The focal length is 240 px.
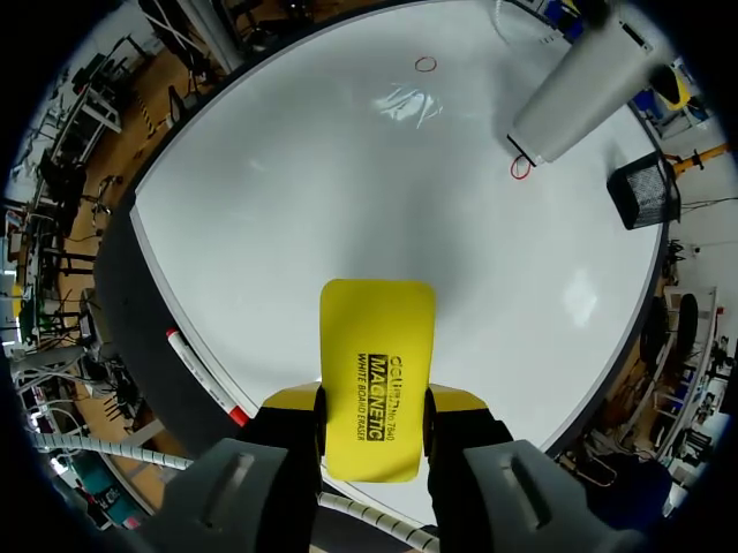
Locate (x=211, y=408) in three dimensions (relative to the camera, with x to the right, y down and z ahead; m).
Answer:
(-0.166, 0.128, 0.181)

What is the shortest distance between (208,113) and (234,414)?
1.107ft

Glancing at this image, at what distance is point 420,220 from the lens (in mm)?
186

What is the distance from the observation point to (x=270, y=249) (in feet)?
0.605

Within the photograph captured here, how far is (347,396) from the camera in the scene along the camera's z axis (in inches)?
3.58

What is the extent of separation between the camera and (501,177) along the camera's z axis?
7.35 inches

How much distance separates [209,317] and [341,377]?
165 mm

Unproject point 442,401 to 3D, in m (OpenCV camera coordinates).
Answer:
(0.026, 0.047, 0.085)

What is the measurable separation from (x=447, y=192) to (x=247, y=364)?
22.5cm

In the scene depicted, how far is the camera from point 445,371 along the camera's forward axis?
0.184 m

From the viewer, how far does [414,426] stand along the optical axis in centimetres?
9.0

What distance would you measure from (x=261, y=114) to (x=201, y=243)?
14.5cm

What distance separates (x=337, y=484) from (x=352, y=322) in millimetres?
212

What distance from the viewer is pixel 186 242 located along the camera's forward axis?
0.184m

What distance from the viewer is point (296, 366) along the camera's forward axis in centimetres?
18.3

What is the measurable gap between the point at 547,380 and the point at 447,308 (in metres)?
0.140

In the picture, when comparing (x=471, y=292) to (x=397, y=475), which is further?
(x=471, y=292)

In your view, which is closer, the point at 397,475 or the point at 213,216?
the point at 397,475

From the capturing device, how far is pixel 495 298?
0.607 feet

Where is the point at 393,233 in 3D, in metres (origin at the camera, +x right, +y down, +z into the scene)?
(0.015, -0.038, 0.185)

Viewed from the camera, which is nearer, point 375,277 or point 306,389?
point 306,389
